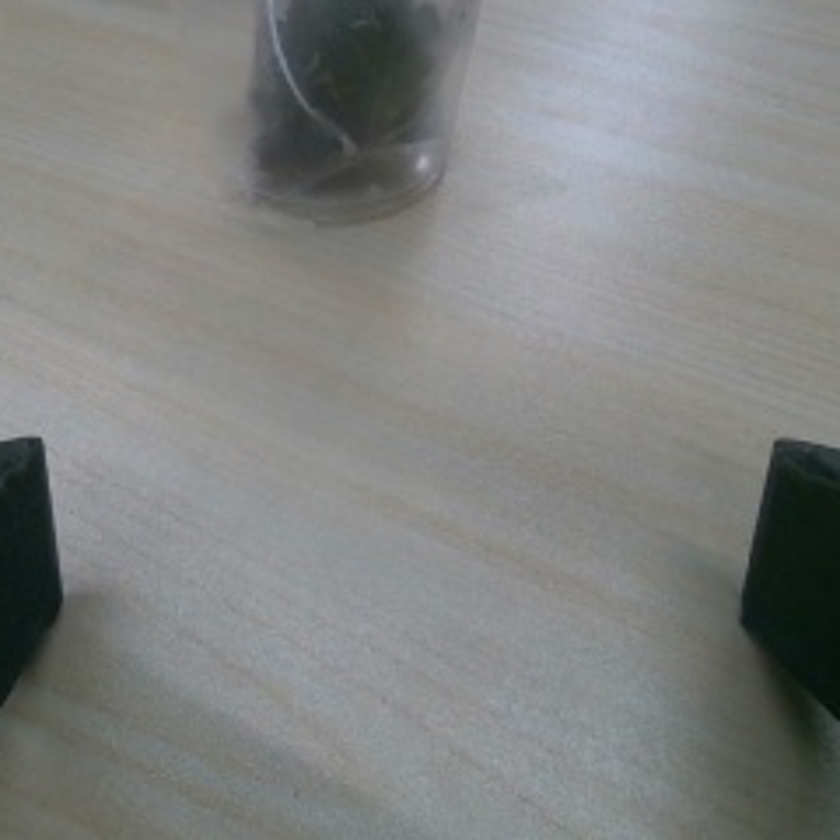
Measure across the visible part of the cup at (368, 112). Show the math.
Actual size: about 3.7 cm
Edges: (253, 112), (453, 112)
Size in pixels = 453 - 253 = 200 px
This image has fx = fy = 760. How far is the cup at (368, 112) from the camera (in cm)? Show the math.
Depth = focal length * actual size / size in pixels = 760 * 3.7 / 200 = 14.1 cm
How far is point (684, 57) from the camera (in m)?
0.18
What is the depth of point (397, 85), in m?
0.13
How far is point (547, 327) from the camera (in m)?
0.13
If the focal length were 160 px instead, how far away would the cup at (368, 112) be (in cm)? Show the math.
Depth = focal length * actual size / size in pixels = 160 * 3.7 / 200 = 3.0 cm
